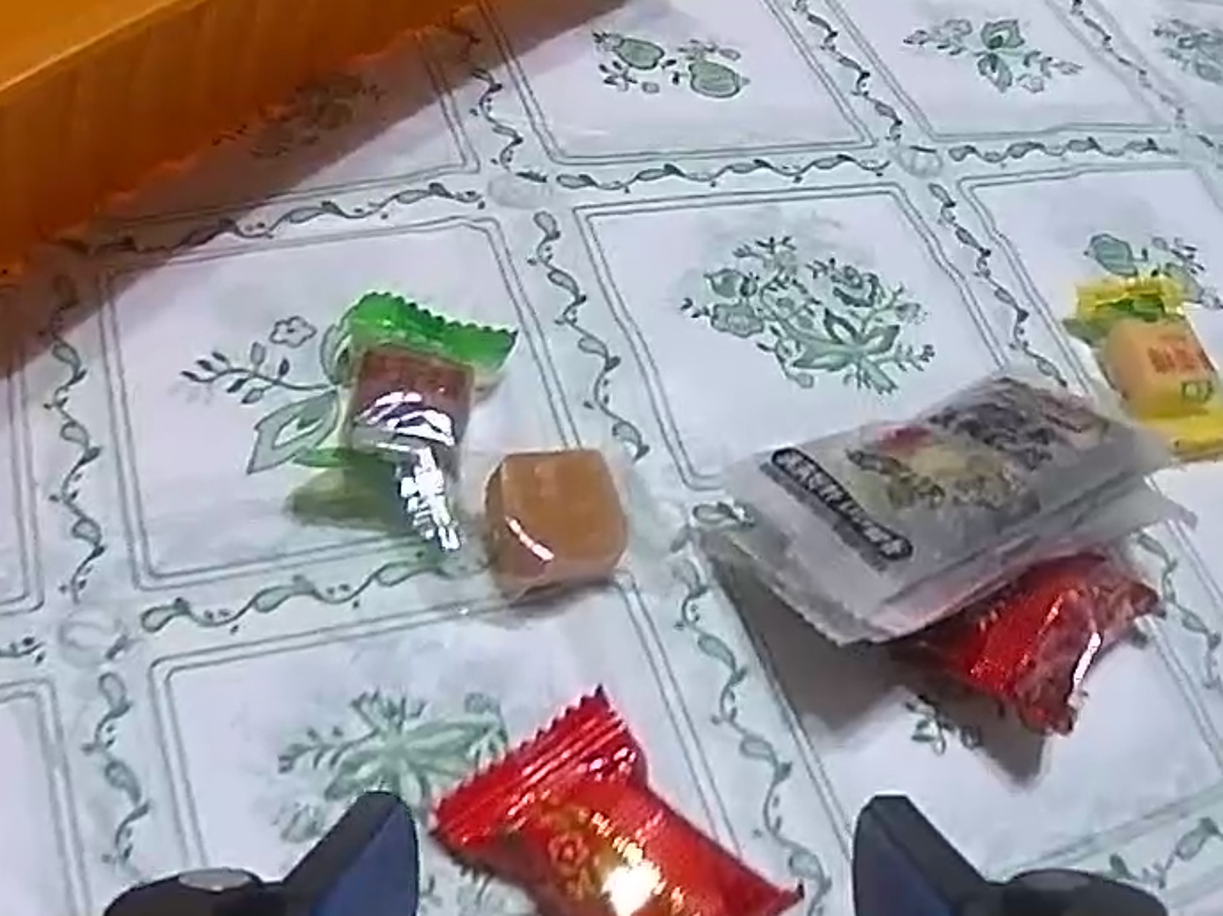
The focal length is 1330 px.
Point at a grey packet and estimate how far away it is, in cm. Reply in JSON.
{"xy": [945, 483], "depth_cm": 22.2}
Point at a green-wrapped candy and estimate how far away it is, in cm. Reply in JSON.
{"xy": [402, 405], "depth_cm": 23.0}
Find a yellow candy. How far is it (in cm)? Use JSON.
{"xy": [1167, 363], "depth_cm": 28.1}
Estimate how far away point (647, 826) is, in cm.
19.6
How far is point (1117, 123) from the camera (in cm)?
34.8
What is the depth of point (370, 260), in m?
0.264
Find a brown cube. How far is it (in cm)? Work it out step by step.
Position in the image: (551, 512)
Edge pixels: (479, 532), (625, 511)
Span in the image = √((625 − 479)² + (532 − 511)²) = 148 px
True span ≈ 2.5 cm
Depth = focal length × true span ÷ span in the image = 1330 × 2.5 ÷ 148 = 22.5 cm
